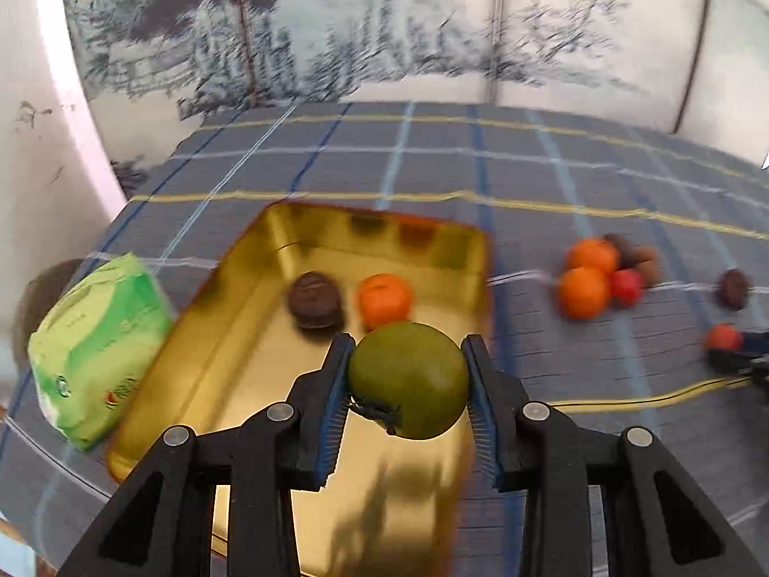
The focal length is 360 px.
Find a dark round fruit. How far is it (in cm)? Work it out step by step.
Position in the image: (313, 297)
Edge pixels: (310, 272), (318, 329)
Span in the image = √((318 − 310)² + (329 − 272)²) = 58 px
Actual span ≈ 3.9 cm
Distance from the camera = focal length × actual span / span in the image = 360 × 3.9 / 58 = 24.2 cm
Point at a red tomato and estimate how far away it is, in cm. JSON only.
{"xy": [628, 281], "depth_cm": 23.8}
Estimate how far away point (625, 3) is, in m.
0.498
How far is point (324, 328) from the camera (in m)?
0.239
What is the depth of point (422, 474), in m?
0.167
